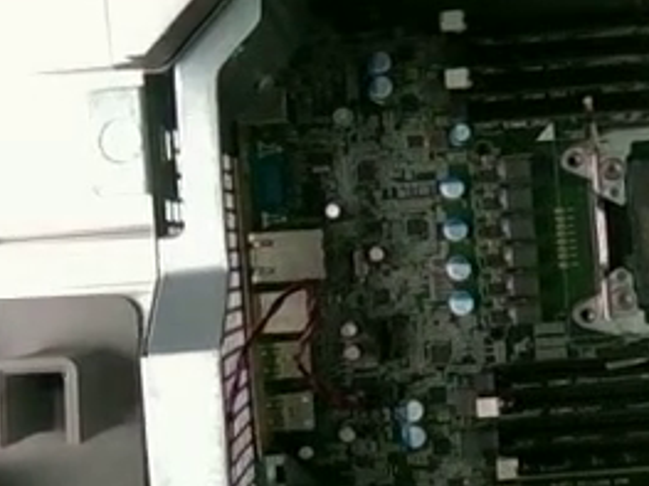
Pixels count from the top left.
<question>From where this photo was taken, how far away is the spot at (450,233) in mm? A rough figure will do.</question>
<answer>342 millimetres</answer>
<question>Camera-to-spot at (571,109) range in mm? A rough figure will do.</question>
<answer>345 millimetres</answer>
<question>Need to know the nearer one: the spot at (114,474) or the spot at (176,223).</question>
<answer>The spot at (176,223)</answer>
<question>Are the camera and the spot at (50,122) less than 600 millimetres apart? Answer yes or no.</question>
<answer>Yes</answer>
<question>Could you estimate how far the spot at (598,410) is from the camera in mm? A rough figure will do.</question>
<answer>342 millimetres</answer>
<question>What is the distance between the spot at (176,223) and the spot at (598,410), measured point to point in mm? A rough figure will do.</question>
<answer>188 millimetres</answer>
